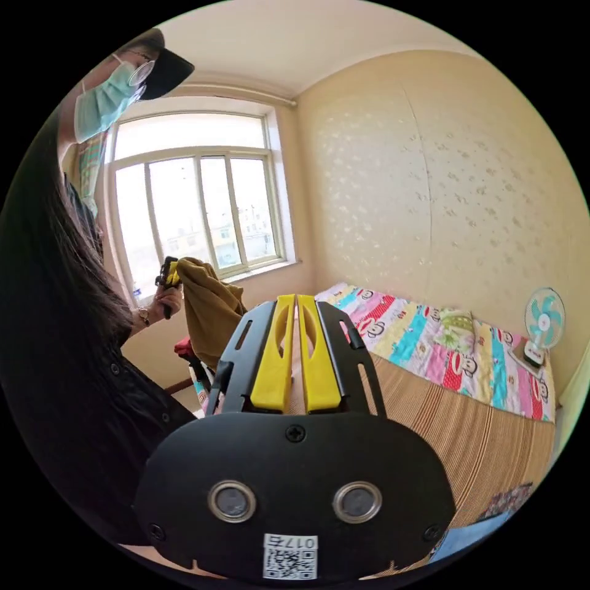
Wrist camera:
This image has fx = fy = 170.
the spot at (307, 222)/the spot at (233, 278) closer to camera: spot at (233, 278)
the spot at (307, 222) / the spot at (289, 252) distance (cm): 41
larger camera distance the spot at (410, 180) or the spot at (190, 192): spot at (190, 192)
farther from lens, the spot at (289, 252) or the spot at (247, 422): spot at (289, 252)
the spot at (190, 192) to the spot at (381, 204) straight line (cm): 168
